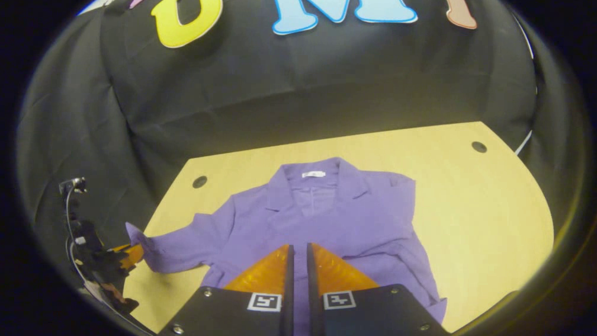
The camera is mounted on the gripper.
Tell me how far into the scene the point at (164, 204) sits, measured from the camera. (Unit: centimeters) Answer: 50.5 centimeters
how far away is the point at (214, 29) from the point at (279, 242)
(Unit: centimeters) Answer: 62.0 centimeters
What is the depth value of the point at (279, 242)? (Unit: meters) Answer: 0.324 meters
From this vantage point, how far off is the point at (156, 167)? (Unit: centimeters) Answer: 79.2 centimeters
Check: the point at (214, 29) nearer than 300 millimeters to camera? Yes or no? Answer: No
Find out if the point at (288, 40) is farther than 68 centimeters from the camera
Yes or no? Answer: No
